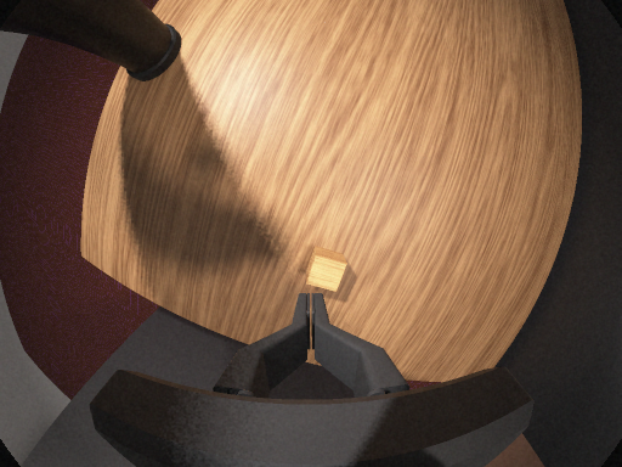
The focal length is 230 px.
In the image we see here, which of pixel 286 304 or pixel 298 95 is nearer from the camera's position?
pixel 298 95

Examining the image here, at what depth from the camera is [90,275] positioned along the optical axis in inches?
43.32

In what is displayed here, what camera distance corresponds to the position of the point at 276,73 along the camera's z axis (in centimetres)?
22.4

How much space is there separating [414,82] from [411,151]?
9.4 cm

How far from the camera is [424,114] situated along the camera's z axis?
237 mm

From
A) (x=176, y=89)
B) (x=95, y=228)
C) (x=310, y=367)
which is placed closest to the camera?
(x=176, y=89)

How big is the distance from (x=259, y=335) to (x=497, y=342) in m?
0.459

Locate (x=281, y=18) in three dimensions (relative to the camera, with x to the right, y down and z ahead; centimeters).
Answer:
(-3.8, -27.4, 20.4)

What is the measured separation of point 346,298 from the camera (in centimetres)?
28.8

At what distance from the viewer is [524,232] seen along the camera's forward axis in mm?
274

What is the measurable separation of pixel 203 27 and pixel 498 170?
463 mm

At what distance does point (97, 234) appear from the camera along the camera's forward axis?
0.262m

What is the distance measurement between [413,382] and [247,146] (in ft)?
5.872

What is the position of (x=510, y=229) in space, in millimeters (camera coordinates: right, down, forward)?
(318, -7, 272)

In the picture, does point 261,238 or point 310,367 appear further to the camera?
point 310,367

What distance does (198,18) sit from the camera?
0.196 metres

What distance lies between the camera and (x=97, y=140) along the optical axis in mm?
229
